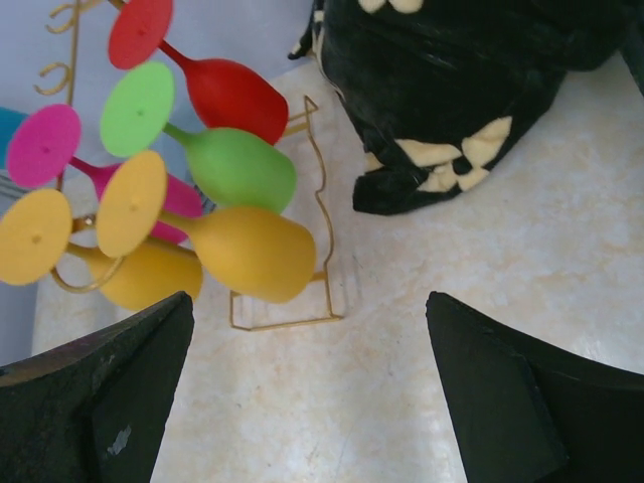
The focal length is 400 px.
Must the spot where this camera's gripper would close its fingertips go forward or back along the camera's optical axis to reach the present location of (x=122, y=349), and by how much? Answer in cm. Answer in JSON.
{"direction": "back", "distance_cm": 5.5}

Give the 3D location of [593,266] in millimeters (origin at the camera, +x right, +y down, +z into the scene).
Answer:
(297, 23, 427)

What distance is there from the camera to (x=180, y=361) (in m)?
0.134

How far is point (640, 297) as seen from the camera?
0.403 meters

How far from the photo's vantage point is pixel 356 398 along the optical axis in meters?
0.501

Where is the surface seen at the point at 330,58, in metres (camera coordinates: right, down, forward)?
(0.011, -0.238, 0.502)

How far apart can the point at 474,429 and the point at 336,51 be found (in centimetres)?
46.8

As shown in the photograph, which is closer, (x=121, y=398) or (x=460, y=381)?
(x=121, y=398)

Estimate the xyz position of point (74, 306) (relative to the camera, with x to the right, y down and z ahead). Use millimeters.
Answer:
(-494, 123, 781)

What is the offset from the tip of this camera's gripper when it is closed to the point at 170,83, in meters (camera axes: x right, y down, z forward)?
(-0.102, -0.133, 0.124)

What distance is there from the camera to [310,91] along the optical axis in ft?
2.152

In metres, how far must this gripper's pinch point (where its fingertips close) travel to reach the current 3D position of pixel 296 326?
0.425

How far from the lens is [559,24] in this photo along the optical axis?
31.4cm

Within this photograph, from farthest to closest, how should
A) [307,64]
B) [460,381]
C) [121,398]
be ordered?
[307,64]
[460,381]
[121,398]

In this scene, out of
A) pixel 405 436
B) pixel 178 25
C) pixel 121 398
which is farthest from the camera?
pixel 178 25

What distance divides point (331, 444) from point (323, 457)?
0.020 m

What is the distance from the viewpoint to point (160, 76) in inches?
10.98

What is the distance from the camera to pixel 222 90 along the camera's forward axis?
0.369 meters

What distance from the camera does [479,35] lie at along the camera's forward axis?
1.100 feet

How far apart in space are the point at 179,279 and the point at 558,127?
1.559 feet

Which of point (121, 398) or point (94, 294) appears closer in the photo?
point (121, 398)

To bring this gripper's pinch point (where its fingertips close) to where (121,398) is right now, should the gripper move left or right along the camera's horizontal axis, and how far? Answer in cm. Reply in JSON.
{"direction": "left", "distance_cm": 4.4}

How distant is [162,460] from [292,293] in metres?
0.438

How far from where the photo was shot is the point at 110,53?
12.65 inches

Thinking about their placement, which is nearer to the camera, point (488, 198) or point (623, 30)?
point (623, 30)

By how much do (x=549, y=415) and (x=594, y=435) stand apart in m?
0.011
